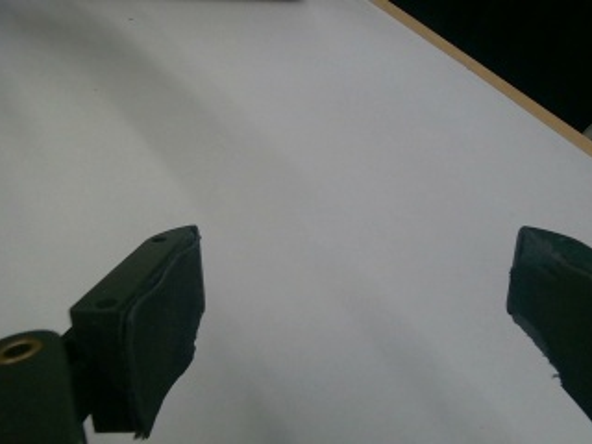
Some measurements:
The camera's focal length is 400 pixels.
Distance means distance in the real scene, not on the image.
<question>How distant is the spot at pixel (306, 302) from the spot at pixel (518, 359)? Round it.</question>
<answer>About 0.10m</answer>
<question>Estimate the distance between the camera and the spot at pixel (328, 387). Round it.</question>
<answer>About 0.15m</answer>
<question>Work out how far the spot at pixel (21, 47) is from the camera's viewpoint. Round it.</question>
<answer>About 0.24m</answer>
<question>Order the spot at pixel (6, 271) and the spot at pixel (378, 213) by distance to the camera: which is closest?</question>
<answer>The spot at pixel (6, 271)</answer>
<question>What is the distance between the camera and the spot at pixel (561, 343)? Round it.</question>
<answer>About 0.08m</answer>
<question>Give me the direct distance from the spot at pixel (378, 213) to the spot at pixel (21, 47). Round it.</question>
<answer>About 0.23m</answer>
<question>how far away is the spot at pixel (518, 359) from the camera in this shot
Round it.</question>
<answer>About 0.18m</answer>
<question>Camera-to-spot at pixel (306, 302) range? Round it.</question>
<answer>About 0.17m</answer>
